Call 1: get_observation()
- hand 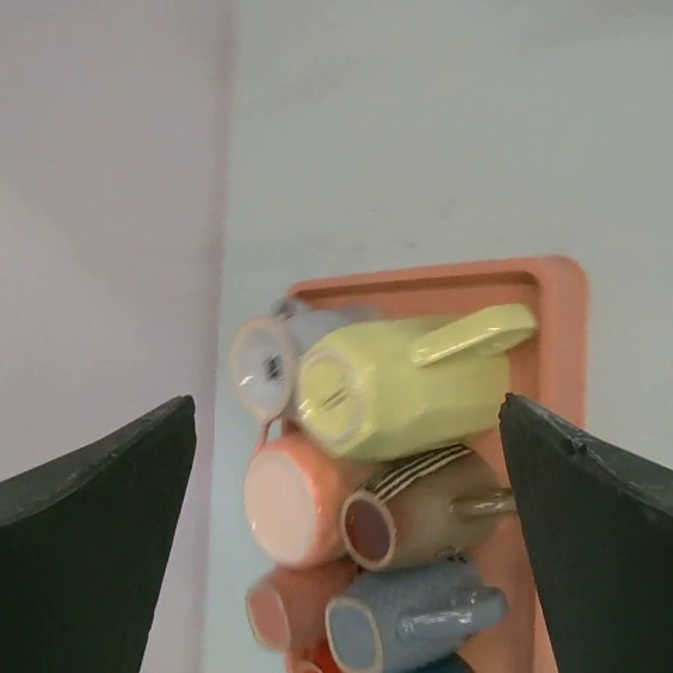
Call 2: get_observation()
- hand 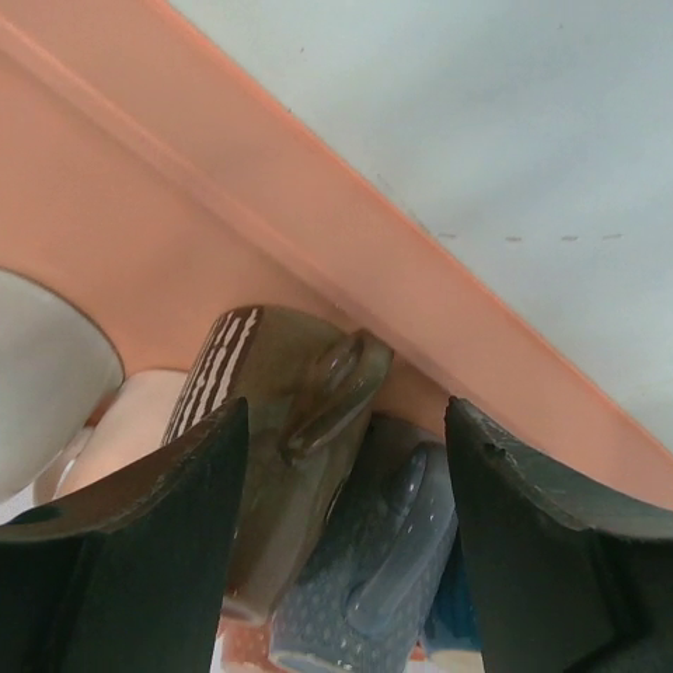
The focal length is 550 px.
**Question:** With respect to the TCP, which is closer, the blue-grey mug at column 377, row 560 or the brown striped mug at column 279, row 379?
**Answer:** closer: the brown striped mug

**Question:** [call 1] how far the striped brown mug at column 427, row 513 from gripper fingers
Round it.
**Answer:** 17cm.

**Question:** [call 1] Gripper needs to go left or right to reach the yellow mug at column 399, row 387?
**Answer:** That's right.

